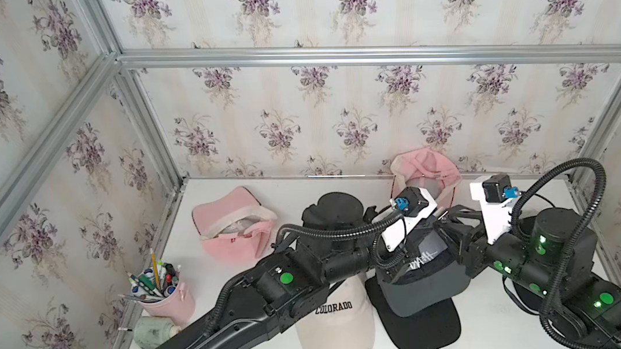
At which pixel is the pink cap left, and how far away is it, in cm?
(236, 226), 110.5 cm
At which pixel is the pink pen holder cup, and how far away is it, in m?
(158, 288), 0.906 m
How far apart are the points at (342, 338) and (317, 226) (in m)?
0.503
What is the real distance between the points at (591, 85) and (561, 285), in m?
0.757
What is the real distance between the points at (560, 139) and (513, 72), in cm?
27.3
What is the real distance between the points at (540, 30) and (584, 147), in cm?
39.6
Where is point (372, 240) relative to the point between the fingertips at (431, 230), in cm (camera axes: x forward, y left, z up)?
-8.3, 9.3, -1.1
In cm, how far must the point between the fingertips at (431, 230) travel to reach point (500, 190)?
13.9
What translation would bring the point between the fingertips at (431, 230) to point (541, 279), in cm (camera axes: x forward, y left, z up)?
-10.8, -12.8, -6.1
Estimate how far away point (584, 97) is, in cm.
108.9
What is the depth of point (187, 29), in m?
0.941
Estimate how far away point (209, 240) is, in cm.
104.4
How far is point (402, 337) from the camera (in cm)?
92.2
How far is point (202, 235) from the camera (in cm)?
104.8
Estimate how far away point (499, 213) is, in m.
0.577
